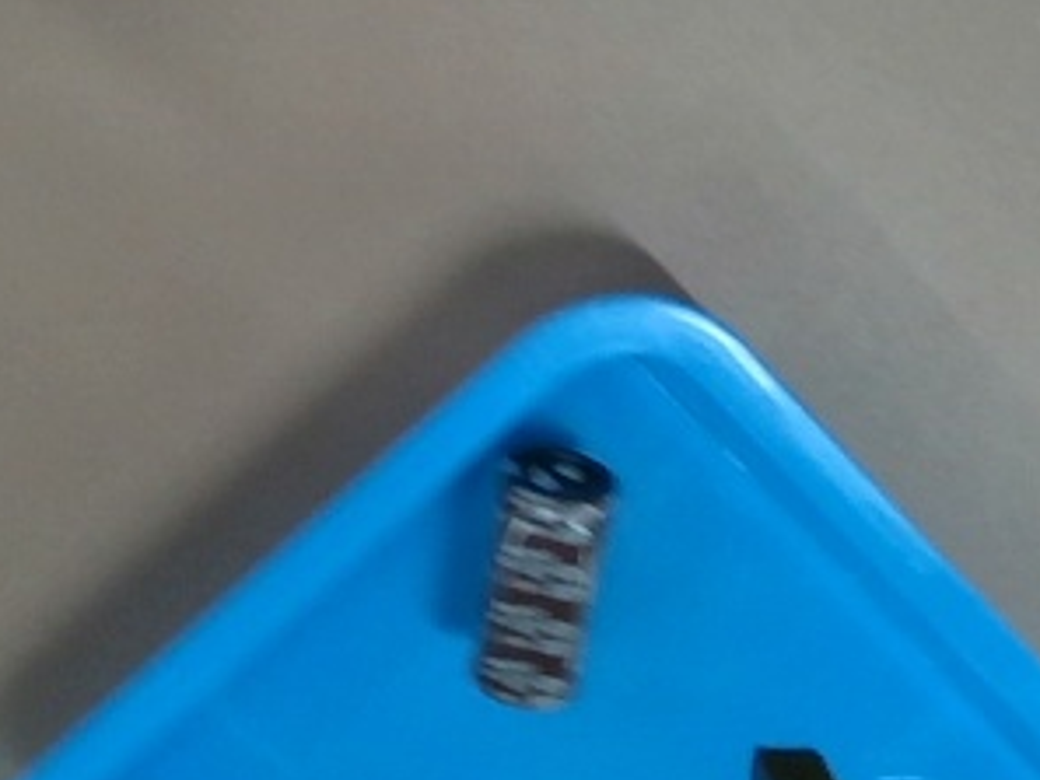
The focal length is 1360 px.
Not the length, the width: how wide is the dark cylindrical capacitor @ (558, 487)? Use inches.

I'd put it at 1.0 inches.

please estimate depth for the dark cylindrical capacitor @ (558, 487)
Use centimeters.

I'd estimate 33.3 centimeters.

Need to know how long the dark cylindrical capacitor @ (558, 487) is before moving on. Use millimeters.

Roughly 66 millimeters at its longest.

